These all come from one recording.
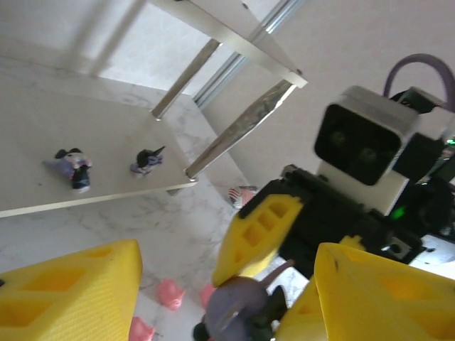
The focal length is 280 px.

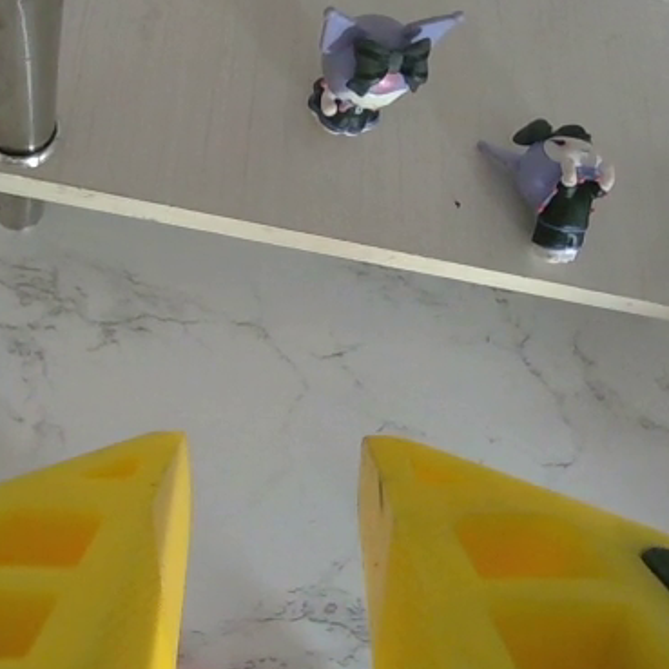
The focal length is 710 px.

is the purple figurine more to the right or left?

right

